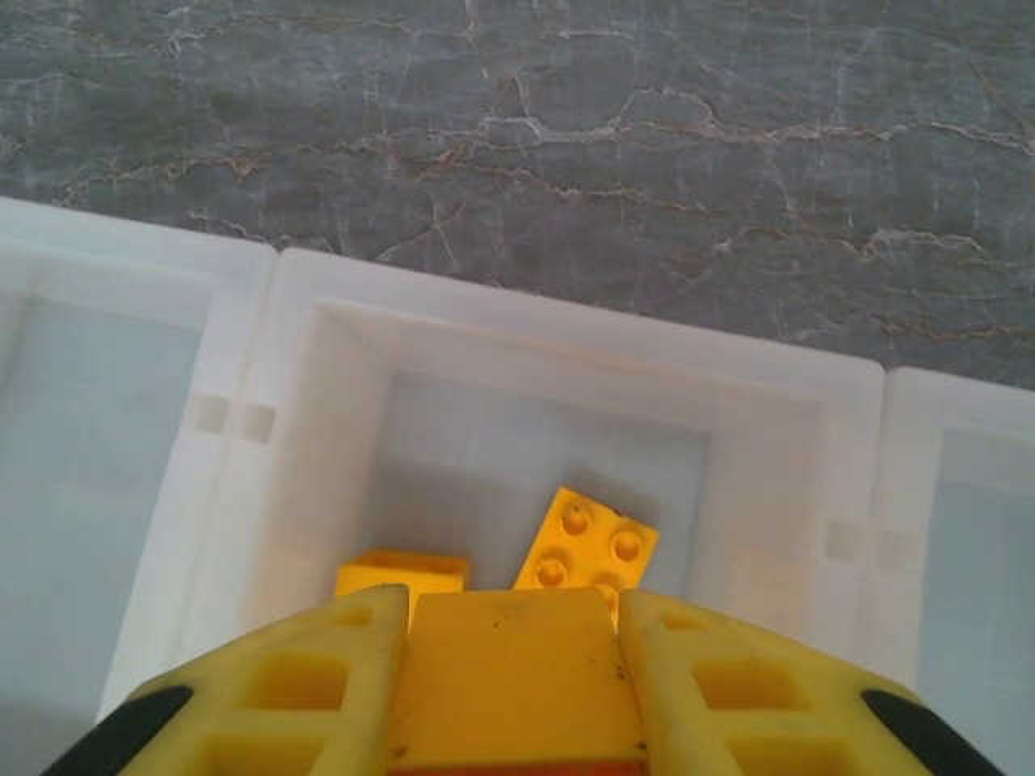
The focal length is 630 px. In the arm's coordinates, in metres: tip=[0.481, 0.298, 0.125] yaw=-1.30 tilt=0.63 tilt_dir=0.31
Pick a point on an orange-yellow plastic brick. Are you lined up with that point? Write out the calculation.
Orange-yellow plastic brick: pixel (587, 545)
Spot straight below the gripper: (526, 620)
Gap right in the picture ≈ 0.016 m
Gap up in the picture ≈ 0.004 m
Picture right, in the arm's axes = (cos(yaw), sin(yaw)) = (cos(-1.30), sin(-1.30)) = (0.267, -0.964)
Picture up, in the arm's axes = (-sin(yaw), cos(yaw)) = (0.964, 0.267)
Move = gap right × picture right + gap up × picture up = 0.016 × (0.267, -0.964) + 0.004 × (0.964, 0.267) = (0.008, -0.014) m
Target = tip + move = (0.481, 0.298) + (0.008, -0.014) = (0.489, 0.284) m
Distance to move = √(0.008² + (-0.014)²) = 0.016 m
Lined up (within 0.02 m)? 0.016 < 0.02, so yes
